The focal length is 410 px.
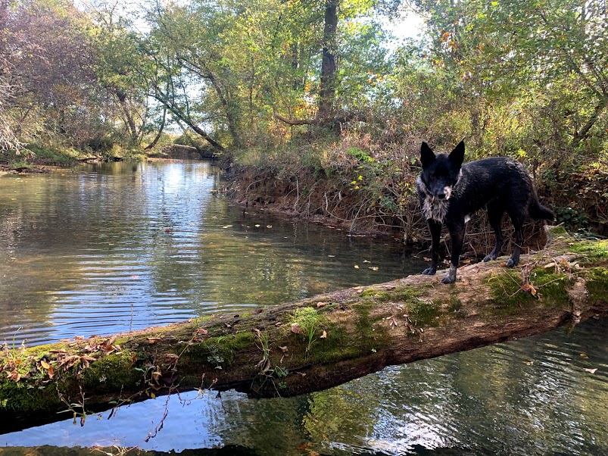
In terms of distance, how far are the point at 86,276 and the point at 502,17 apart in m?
10.2

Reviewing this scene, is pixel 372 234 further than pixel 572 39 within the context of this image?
Yes

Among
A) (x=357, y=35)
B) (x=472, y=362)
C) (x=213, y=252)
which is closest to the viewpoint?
(x=472, y=362)

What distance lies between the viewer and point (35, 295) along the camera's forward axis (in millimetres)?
6926

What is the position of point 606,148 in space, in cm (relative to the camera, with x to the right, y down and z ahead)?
(633, -165, 859)

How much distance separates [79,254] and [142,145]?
4837 centimetres

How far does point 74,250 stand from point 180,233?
3.13 metres

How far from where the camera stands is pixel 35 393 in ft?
9.75

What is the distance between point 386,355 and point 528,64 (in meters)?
8.14

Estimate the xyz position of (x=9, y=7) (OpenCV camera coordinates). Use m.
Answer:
(-17.13, -12.79, 23.89)

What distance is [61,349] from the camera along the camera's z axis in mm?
3193

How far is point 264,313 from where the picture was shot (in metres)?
3.70

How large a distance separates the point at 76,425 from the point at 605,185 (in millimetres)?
10268

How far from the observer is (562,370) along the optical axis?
17.6ft

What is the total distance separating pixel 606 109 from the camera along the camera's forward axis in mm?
8516

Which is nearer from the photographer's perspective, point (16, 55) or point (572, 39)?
point (572, 39)

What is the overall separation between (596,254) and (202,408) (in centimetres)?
440

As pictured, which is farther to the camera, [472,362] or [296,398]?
[472,362]

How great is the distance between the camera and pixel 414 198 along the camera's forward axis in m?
11.6

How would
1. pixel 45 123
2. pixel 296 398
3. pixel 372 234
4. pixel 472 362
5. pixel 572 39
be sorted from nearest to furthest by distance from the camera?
pixel 296 398, pixel 472 362, pixel 572 39, pixel 372 234, pixel 45 123

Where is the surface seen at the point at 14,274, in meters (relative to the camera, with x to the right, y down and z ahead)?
(-5.55, 0.89, 7.87)

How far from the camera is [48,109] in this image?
32.1m

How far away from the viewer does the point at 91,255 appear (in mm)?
9539
